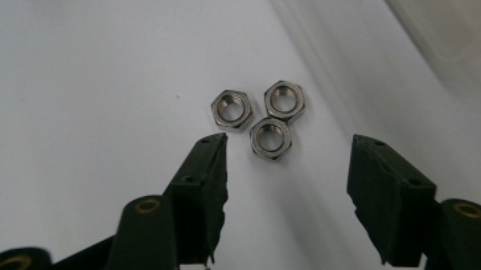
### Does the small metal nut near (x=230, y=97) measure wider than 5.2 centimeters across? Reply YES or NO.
NO

